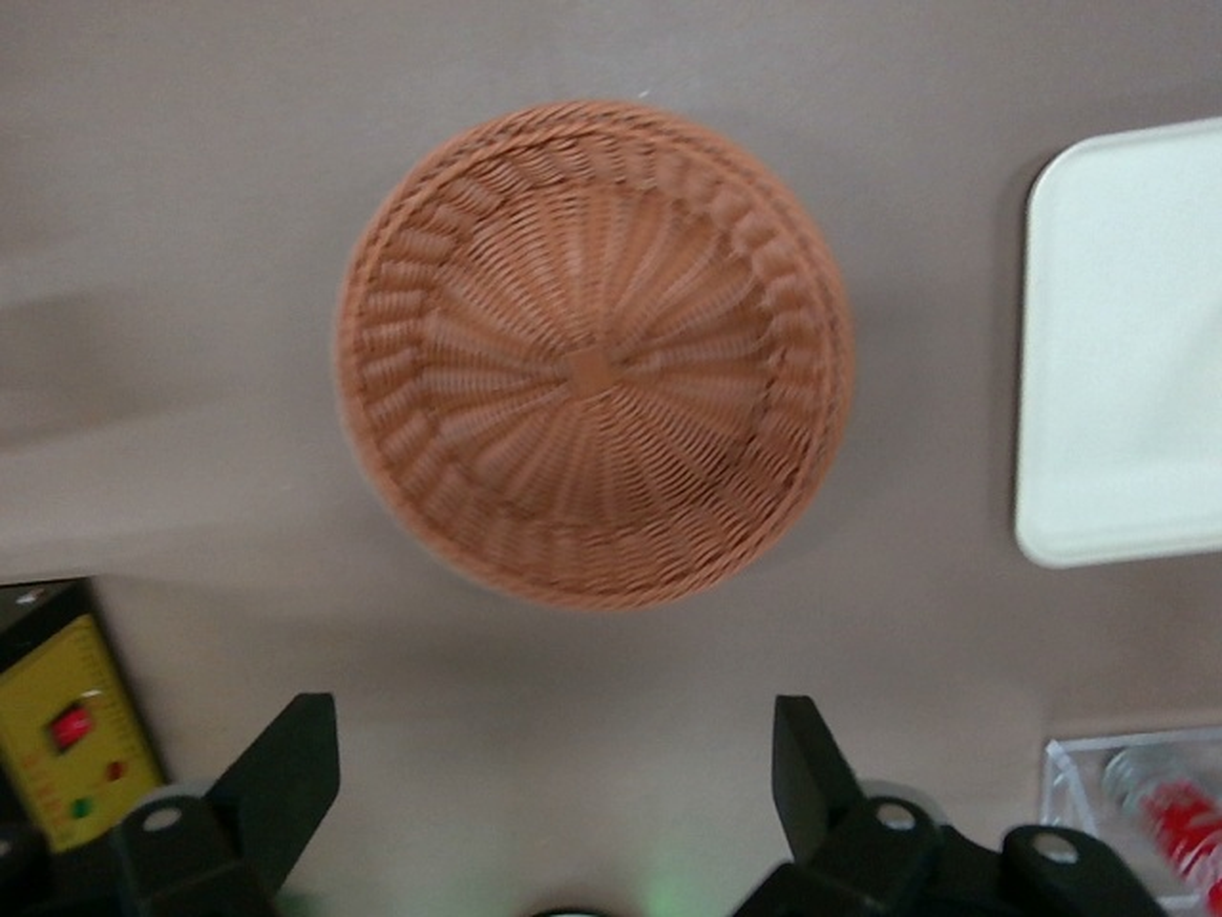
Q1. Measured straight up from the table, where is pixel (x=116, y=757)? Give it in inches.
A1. 1.7 inches

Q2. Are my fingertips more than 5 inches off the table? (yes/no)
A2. yes

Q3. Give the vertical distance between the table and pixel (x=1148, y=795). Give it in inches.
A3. 1.8 inches

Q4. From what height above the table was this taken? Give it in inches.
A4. 18.2 inches

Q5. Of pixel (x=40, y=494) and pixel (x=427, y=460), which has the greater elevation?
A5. pixel (x=427, y=460)

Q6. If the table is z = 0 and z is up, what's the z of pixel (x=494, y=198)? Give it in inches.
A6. 1.0 inches

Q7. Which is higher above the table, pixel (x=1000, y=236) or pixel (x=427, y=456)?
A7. pixel (x=427, y=456)

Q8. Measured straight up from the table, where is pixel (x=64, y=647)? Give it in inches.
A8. 1.8 inches

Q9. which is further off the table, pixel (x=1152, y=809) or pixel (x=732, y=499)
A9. pixel (x=1152, y=809)

